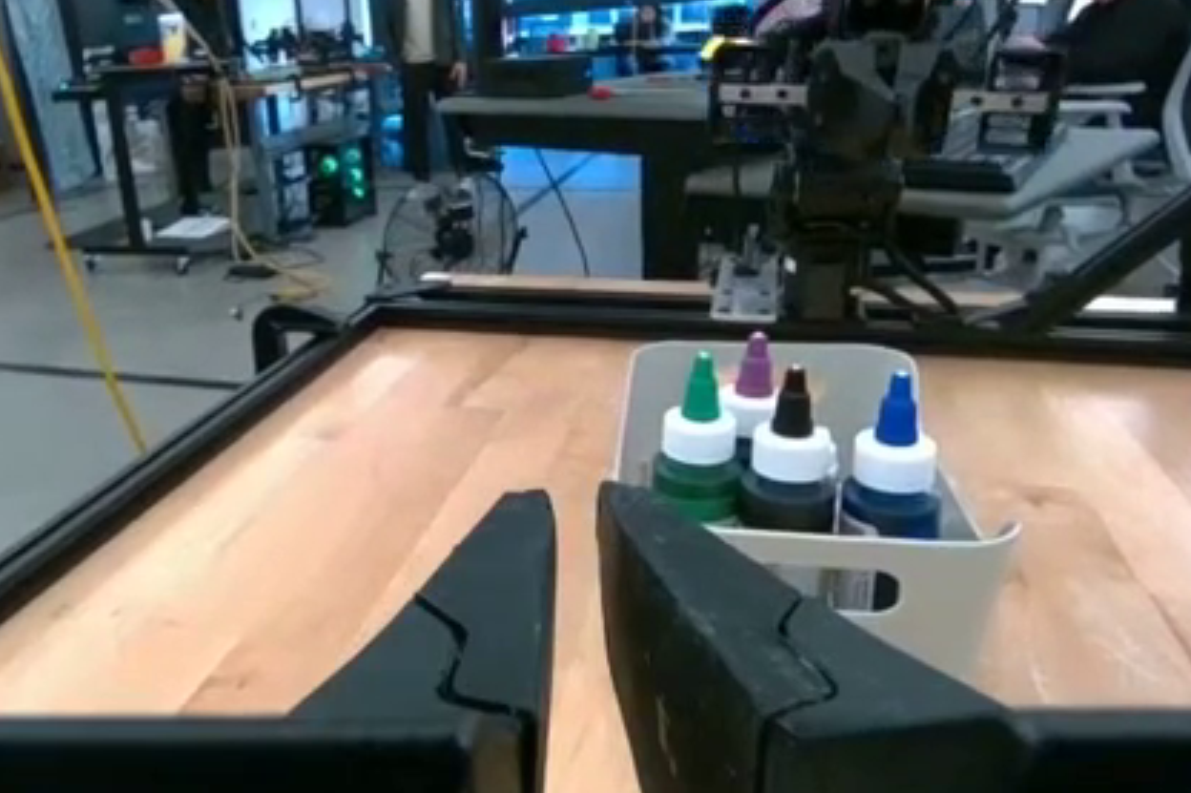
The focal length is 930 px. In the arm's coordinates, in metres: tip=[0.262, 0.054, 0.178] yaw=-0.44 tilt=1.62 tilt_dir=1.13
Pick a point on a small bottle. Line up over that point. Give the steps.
Small bottle: pixel (691, 468)
Going straight down, the gripper lands: below the picture
Offset right in the picture ≈ 0.063 m
Offset up in the picture ≈ 0.218 m
Picture right, in the arm's axes = (cos(yaw), sin(yaw)) = (cos(-0.44), sin(-0.44)) = (0.905, -0.426)
Picture up, in the arm's axes = (-sin(yaw), cos(yaw)) = (0.426, 0.905)
Move = offset right × picture right + offset up × picture up = 0.063 × (0.905, -0.426) + 0.218 × (0.426, 0.905) = (0.150, 0.170) m
New position = tip + move = (0.262, 0.054) + (0.150, 0.170) = (0.412, 0.224) m
Length of the move = √(0.150² + 0.170²) = 0.227 m
Lined up before the move (within 0.02 m)? 0.227 ≥ 0.02, so no
